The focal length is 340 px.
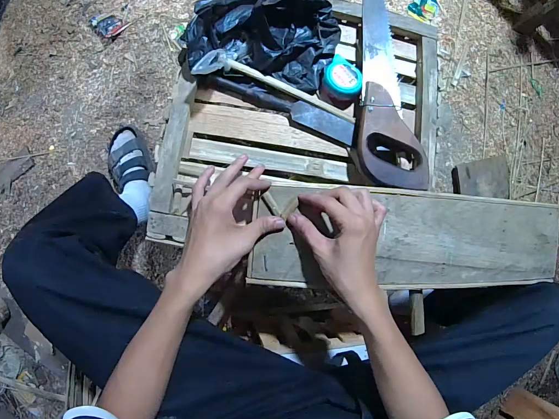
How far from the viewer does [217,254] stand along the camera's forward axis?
0.36 m

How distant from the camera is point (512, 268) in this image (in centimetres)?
42.6

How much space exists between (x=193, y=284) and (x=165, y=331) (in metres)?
0.06

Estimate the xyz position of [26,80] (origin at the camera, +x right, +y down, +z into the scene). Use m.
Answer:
(-0.800, -0.385, 0.778)

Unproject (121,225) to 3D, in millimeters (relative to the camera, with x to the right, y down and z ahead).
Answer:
(-277, 32, 547)

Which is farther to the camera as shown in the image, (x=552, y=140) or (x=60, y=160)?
(x=552, y=140)

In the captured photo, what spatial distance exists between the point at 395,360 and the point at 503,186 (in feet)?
2.57

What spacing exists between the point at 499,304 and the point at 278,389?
1.350 ft

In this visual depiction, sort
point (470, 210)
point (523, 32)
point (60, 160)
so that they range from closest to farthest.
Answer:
point (470, 210)
point (60, 160)
point (523, 32)

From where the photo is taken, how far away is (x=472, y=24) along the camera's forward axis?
2.948 ft

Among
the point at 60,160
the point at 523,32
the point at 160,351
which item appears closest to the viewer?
the point at 160,351

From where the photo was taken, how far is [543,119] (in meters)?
0.94

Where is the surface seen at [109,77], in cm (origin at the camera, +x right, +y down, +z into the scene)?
(-47.9, -36.0, 80.8)

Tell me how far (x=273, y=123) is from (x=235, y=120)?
0.05 m

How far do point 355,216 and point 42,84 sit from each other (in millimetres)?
990

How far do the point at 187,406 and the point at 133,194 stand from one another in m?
0.47

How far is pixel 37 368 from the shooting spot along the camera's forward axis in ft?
2.38

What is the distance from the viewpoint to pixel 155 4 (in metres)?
0.81

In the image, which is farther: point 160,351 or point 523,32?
point 523,32

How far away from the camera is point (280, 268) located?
1.394 feet

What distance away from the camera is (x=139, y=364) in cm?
31.7

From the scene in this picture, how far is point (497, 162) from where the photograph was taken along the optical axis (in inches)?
33.89

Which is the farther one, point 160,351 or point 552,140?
point 552,140
